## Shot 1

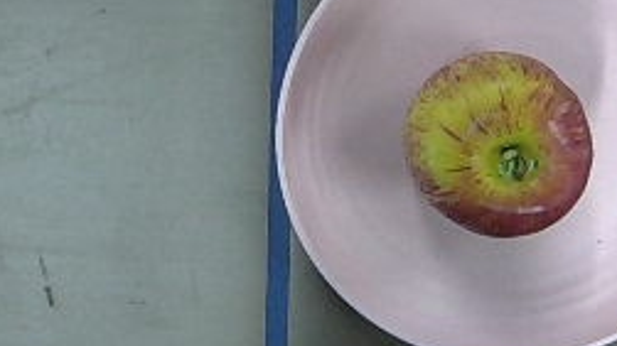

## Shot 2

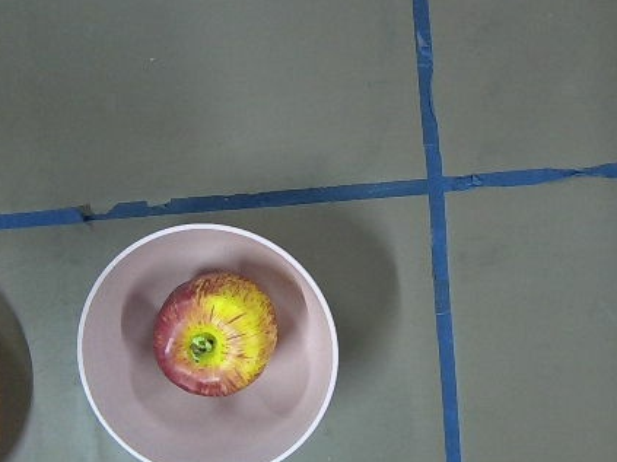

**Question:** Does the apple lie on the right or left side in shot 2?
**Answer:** left

